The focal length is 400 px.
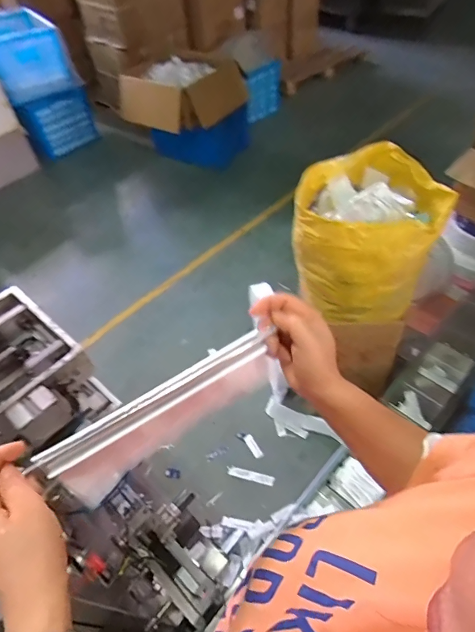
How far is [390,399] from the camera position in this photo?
1233 mm

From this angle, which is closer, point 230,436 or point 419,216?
point 419,216

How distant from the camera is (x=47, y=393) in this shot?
705 millimetres

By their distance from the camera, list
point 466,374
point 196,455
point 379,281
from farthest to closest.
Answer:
point 196,455 → point 466,374 → point 379,281

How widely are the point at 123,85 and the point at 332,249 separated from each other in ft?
7.060

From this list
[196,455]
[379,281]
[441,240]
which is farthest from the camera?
[441,240]

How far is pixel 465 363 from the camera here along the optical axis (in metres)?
1.249

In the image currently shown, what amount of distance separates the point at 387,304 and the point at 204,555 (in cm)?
86.5

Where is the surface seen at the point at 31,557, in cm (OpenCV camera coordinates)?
(-14.0, 16.5, 27.1)

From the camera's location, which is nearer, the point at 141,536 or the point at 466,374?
the point at 141,536

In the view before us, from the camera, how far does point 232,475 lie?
1391 millimetres

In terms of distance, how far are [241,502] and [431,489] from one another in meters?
1.174

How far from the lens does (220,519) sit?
1.314 meters

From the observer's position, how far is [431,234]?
892 mm

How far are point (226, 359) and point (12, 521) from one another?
8.37 inches

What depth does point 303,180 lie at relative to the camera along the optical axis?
1144mm

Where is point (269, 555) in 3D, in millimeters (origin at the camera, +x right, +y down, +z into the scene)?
(25, 192, 319)

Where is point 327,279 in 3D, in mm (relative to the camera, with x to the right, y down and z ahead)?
(230, -92, 1018)

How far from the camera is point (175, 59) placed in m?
2.474

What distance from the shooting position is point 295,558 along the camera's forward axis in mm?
295

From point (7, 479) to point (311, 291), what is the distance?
2.878 ft

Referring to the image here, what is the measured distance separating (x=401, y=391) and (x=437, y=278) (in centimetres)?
70.3

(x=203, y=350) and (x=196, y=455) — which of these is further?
(x=203, y=350)
